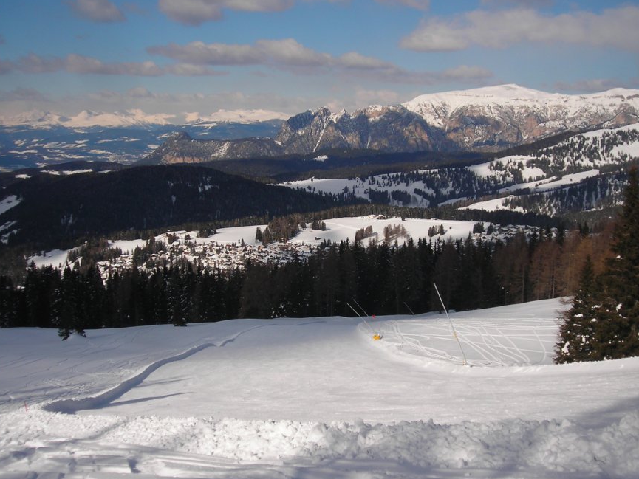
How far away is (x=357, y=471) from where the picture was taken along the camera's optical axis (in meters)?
8.30

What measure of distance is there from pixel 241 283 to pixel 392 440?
6524 centimetres

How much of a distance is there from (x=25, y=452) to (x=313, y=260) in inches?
2593

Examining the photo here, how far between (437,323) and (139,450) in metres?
37.0

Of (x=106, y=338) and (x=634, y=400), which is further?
(x=106, y=338)

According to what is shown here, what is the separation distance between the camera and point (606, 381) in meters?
14.7

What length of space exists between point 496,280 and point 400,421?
65581 mm

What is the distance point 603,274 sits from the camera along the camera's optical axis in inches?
1023

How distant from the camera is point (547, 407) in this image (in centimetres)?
1191

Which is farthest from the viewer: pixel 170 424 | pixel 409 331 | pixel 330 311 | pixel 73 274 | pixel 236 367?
pixel 330 311

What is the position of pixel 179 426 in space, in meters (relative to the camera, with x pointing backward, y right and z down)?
(-12.26, -3.73, 4.99)

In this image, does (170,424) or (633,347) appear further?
(633,347)

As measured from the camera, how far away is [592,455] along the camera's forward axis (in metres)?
7.80

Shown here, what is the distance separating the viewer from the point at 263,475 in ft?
28.1

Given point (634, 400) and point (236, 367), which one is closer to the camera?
point (634, 400)

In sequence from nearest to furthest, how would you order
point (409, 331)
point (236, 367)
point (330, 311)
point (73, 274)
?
point (236, 367) → point (409, 331) → point (73, 274) → point (330, 311)

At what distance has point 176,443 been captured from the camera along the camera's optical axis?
11.0 meters

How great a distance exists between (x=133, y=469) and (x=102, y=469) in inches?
25.1

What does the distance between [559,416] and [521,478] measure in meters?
4.21

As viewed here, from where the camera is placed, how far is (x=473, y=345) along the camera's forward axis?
33.8 m

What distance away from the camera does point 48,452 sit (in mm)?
10676

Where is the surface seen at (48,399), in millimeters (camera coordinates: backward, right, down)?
(-19750, -11498, 6838)

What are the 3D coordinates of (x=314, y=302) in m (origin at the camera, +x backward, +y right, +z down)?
(-69.15, -0.73, 9.63)
